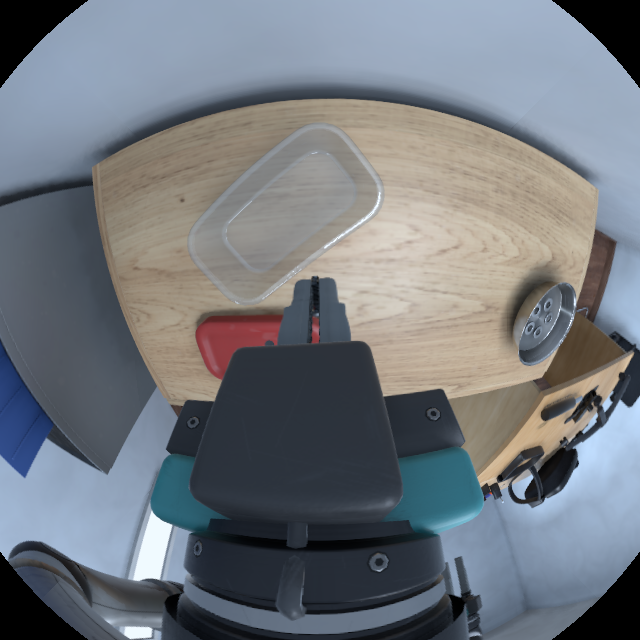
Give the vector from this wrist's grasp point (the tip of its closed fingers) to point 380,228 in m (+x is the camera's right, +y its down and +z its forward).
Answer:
(0.065, -0.073, 0.061)

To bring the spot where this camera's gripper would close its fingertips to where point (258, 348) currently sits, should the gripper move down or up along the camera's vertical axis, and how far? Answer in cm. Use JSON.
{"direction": "down", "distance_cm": 2.8}

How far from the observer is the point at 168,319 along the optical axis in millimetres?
278

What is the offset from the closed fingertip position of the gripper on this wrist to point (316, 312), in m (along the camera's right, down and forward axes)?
(0.000, 0.017, -0.006)

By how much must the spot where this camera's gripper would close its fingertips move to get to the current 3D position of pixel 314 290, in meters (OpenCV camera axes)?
(-0.001, 0.001, -0.004)

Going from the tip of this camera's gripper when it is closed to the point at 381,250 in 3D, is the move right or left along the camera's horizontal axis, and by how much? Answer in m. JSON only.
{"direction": "right", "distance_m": 0.068}

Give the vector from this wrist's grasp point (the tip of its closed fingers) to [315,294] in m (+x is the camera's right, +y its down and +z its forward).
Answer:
(0.000, 0.004, -0.004)

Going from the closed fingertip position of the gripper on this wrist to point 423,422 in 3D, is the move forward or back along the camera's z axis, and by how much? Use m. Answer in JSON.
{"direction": "back", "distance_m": 0.113}

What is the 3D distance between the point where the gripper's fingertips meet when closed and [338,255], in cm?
9.1

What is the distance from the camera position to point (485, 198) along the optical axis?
0.204 meters

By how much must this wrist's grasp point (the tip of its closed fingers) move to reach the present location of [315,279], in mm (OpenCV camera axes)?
(0, -6, -5)

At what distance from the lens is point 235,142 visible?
0.180 m

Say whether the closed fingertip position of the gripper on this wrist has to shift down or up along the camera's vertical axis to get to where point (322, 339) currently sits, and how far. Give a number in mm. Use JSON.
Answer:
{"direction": "down", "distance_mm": 30}

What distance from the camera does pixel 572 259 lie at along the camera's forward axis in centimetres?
22.9

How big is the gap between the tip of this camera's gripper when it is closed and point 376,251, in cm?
10.9

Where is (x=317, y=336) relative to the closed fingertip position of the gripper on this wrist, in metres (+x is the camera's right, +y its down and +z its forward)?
(0.000, 0.040, 0.094)

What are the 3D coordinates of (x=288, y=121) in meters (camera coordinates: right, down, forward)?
(-0.030, -0.191, 0.172)

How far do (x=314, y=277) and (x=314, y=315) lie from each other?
0.086 ft
